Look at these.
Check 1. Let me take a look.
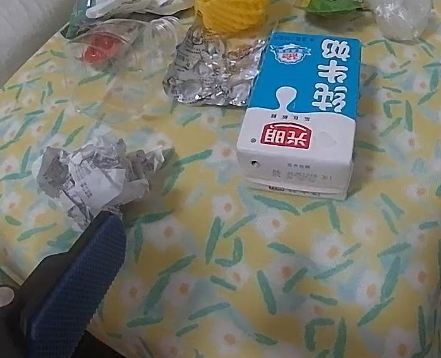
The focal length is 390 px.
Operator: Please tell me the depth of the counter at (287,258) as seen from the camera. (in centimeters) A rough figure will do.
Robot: The counter at (287,258) sits about 21 centimeters away.
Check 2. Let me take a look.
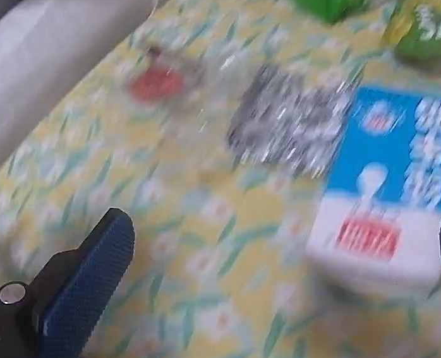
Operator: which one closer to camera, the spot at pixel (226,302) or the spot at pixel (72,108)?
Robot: The spot at pixel (226,302) is nearer the lens.
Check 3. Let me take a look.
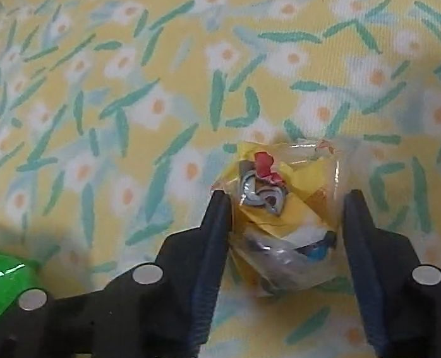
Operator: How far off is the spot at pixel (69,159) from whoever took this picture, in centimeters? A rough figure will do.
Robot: Roughly 18 centimeters from the viewpoint.
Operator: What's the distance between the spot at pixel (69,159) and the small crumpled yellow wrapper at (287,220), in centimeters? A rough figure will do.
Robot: They're about 11 centimeters apart.
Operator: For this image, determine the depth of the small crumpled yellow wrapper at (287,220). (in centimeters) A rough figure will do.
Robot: Roughly 11 centimeters.
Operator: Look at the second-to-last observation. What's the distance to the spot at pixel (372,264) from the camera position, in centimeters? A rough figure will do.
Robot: I'd estimate 16 centimeters.
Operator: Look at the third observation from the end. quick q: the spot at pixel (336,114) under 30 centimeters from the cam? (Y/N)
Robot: Y
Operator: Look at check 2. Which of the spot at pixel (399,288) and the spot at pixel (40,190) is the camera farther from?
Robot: The more distant is the spot at pixel (40,190).
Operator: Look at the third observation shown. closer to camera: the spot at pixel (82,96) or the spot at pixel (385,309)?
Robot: It looks like the spot at pixel (385,309) is nearer.
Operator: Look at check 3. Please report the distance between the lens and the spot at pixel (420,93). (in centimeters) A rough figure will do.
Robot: That's 14 centimeters.
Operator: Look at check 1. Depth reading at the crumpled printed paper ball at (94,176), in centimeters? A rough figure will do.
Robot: Close to 20 centimeters.
